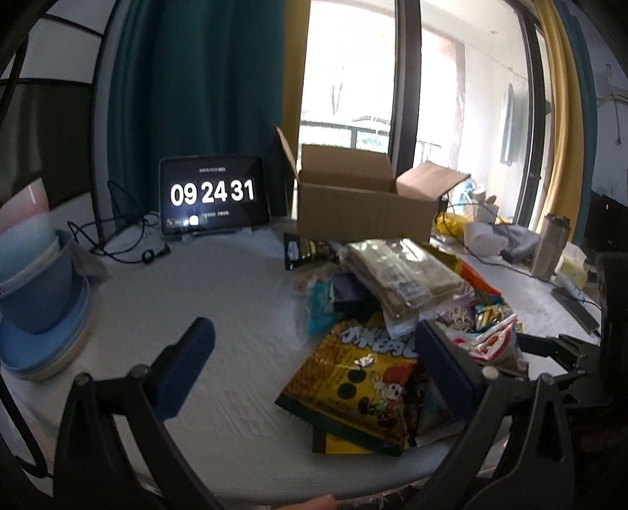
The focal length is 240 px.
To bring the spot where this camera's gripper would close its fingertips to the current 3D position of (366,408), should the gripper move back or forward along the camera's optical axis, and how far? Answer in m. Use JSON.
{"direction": "forward", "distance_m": 0.021}

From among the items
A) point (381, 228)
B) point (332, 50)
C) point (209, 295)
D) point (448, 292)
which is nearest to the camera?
point (448, 292)

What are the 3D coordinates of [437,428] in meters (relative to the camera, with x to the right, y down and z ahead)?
(0.096, 0.133, 0.129)

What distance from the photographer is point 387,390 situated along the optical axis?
15.8cm

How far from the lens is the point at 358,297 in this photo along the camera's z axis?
0.765 feet

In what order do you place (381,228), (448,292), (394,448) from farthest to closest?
(381,228) → (448,292) → (394,448)

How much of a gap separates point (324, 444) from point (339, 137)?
79.8 centimetres

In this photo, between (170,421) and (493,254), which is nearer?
(170,421)

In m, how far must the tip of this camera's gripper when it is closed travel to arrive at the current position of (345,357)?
0.086

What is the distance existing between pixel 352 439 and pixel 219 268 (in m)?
0.313

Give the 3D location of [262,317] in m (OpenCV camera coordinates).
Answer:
(-0.059, 0.077, 0.282)

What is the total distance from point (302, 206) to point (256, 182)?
0.621 feet

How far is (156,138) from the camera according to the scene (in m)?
0.444

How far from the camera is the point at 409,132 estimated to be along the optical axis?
637 mm

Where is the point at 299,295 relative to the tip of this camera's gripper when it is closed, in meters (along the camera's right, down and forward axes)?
(-0.017, 0.023, 0.201)

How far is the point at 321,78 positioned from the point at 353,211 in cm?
52.2

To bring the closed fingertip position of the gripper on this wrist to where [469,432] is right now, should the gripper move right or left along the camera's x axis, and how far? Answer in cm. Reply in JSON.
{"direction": "right", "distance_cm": 4.1}

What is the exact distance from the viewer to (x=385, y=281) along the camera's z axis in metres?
0.210

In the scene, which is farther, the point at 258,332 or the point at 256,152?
the point at 256,152

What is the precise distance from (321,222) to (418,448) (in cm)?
35.9

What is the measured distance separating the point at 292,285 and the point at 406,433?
0.237 m

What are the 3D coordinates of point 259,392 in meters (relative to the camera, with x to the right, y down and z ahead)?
(-0.047, 0.125, 0.189)

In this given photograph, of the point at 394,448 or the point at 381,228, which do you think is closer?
the point at 394,448

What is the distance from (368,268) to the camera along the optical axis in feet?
0.755

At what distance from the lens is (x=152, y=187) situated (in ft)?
1.659

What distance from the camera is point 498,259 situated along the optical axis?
0.484 meters

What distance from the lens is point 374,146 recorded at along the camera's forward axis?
75.2cm
